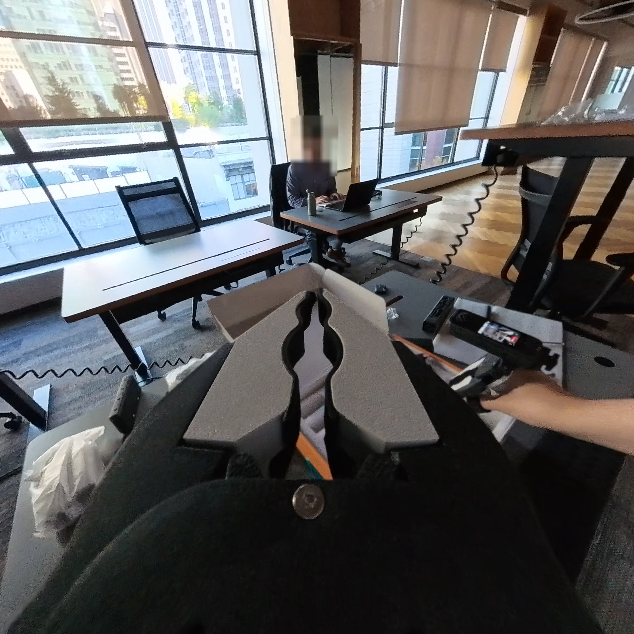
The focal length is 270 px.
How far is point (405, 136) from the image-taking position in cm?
486.2

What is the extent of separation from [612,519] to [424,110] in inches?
223.90

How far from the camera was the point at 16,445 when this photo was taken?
136.8cm

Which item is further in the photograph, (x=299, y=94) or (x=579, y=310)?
(x=299, y=94)

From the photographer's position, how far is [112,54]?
235.4cm

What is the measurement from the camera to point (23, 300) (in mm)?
2459

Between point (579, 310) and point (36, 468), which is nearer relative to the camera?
point (36, 468)

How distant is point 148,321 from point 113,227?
1.403 meters

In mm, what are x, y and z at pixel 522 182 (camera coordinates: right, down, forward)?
(1053, -691, 1363)

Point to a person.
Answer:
(308,185)

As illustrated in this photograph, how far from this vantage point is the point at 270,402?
2.92 inches

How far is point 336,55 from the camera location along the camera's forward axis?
9.705ft

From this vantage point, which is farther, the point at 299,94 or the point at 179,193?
the point at 299,94

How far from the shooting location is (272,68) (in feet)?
9.627

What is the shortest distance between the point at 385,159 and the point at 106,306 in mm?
5120

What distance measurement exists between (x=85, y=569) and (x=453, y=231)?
13.326ft

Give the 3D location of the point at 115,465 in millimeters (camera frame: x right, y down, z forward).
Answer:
(-46, 34, 60)

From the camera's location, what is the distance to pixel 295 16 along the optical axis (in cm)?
276.2

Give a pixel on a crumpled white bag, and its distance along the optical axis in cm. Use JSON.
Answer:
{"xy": [65, 476], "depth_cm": 45.0}
